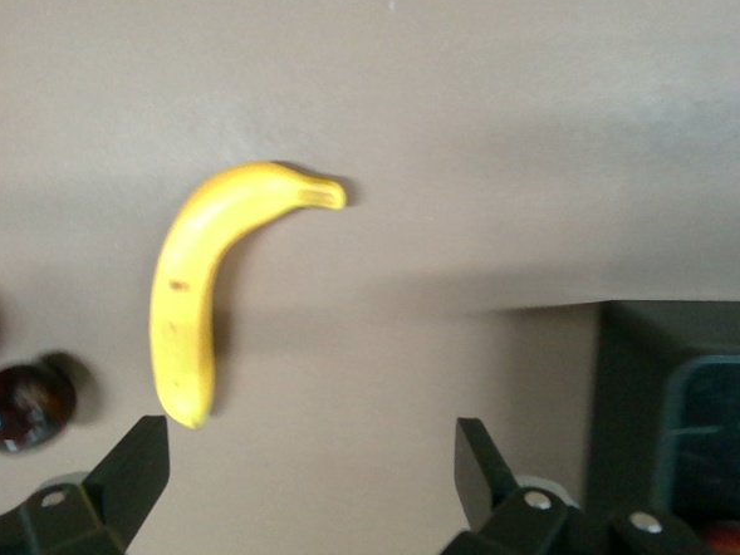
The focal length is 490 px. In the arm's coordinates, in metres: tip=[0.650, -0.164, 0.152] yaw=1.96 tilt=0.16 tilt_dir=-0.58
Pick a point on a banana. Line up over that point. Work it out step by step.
Banana: at (253, 193)
Spot straight below the gripper: (357, 313)
Offset right in the picture ≈ -0.054 m
Offset up in the picture ≈ 0.078 m
Picture right, in the arm's axes = (cos(yaw), sin(yaw)) = (cos(1.96), sin(1.96)) = (-0.379, 0.925)
Picture up, in the arm's axes = (-sin(yaw), cos(yaw)) = (-0.925, -0.379)
Move = offset right × picture right + offset up × picture up = -0.054 × (-0.379, 0.925) + 0.078 × (-0.925, -0.379) = (-0.052, -0.080) m
Target = tip + move = (0.650, -0.164) + (-0.052, -0.080) = (0.598, -0.244) m
Distance to move = √((-0.052)² + (-0.080)²) = 0.095 m
Already lined up (within 0.02 m)? 0.095 ≥ 0.02, so no
